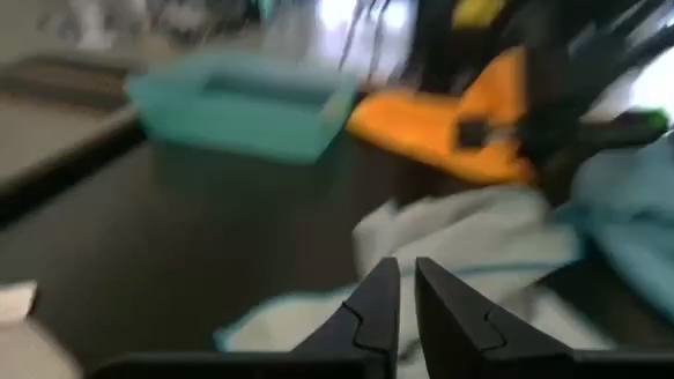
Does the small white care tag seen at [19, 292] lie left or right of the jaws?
Pretty sure it's left.

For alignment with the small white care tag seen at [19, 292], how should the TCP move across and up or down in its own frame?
Shift 272 mm to the left and 95 mm down.

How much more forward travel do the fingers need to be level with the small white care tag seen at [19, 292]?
Close to 139 mm.

